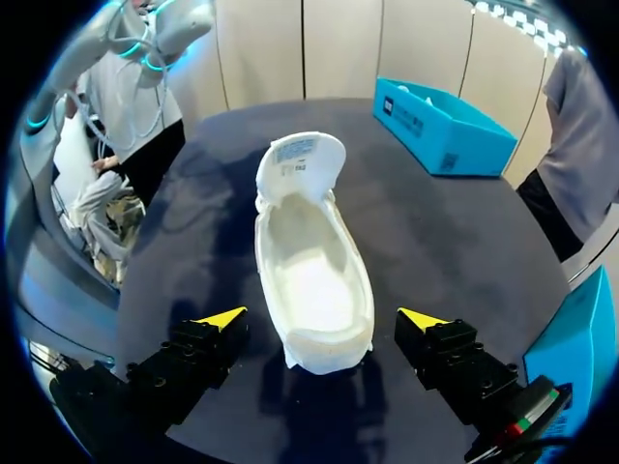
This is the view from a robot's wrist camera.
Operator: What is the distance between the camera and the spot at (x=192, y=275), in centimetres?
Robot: about 24.9 centimetres
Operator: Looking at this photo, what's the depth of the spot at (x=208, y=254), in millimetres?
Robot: about 270 millimetres
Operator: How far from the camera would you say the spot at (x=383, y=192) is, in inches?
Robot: about 13.6 inches
